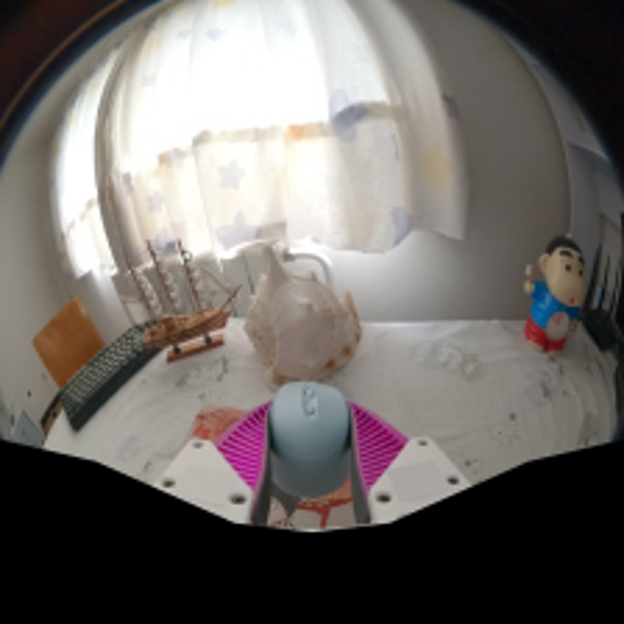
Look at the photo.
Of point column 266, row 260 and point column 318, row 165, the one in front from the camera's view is point column 266, row 260.
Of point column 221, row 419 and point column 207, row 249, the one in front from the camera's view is point column 221, row 419.
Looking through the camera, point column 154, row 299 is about 36 centimetres away.
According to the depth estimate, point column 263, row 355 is 38 centimetres from the camera.
